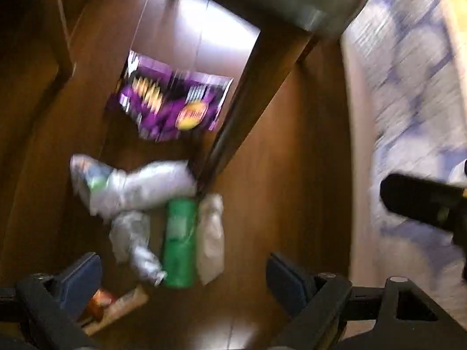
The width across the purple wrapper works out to 185 millimeters.
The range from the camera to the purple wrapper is 599 millimeters.
